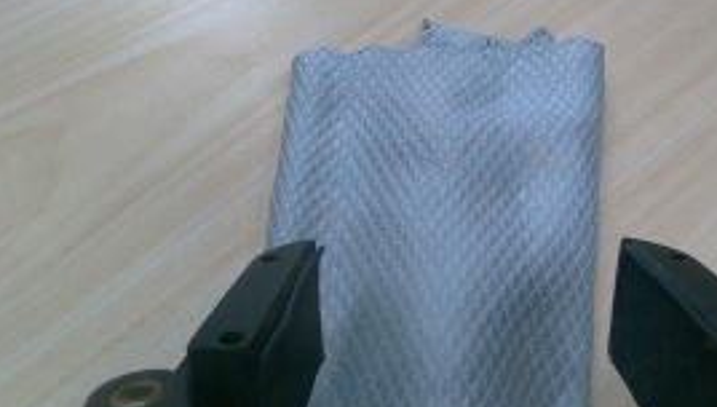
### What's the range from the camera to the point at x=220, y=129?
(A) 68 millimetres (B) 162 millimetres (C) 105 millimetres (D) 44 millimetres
B

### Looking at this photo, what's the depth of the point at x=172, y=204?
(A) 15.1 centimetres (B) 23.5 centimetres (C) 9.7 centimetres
A

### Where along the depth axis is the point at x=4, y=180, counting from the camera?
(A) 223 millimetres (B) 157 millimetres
B

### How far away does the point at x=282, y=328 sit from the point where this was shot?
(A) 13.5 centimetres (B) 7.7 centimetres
B

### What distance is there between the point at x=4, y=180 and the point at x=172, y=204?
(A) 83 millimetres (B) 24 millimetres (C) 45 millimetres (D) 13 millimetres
C

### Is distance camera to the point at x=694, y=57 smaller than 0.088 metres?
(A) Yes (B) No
B

